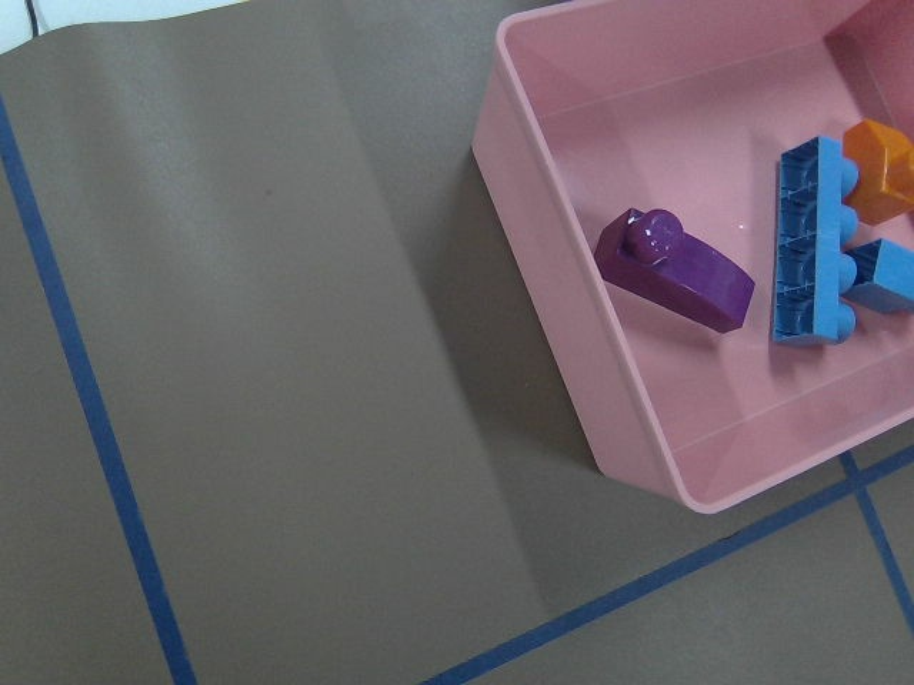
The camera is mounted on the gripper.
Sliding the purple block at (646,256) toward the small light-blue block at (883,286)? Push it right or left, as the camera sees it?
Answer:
right
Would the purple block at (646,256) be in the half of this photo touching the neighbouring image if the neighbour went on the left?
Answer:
no
